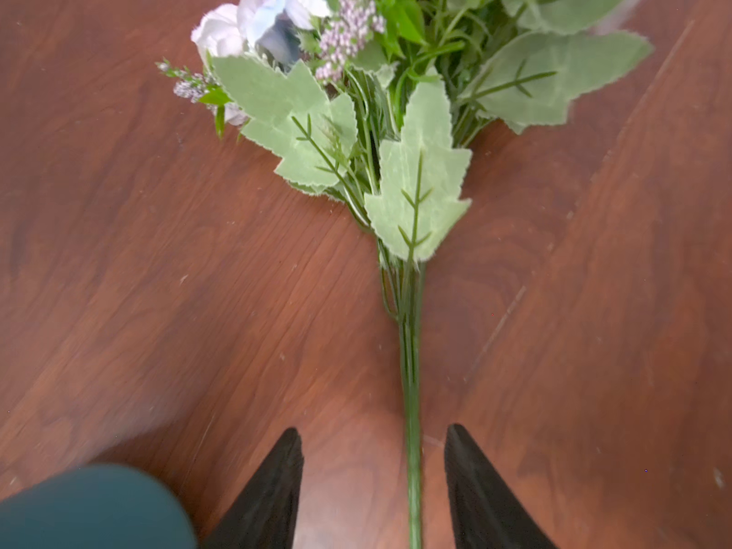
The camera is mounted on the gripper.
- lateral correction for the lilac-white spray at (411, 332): right
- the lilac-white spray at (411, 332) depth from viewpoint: 6 inches
